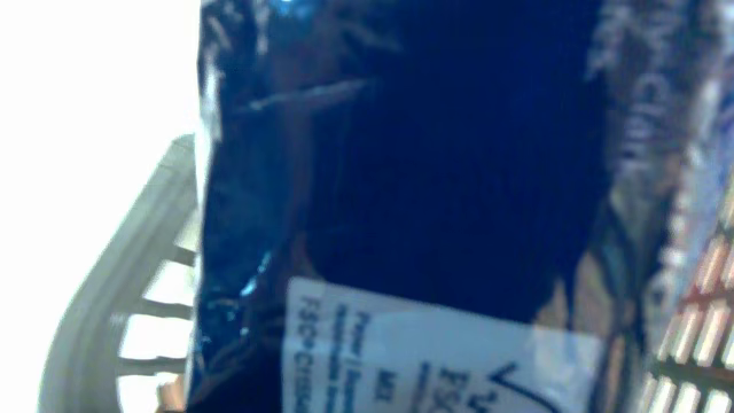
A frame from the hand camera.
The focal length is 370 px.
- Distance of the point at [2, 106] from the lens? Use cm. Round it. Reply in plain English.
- The camera is separated from the point at [2, 106] by 31 cm.
